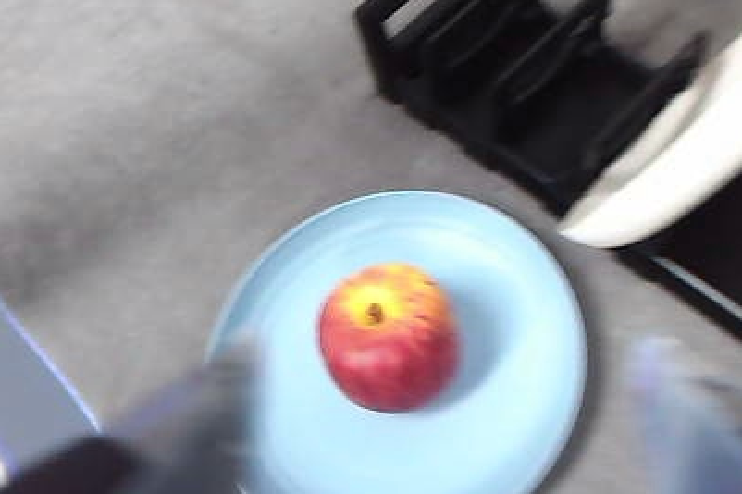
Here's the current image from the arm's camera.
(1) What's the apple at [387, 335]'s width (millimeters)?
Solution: 67 mm.
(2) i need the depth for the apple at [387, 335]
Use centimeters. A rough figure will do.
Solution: 39 cm.
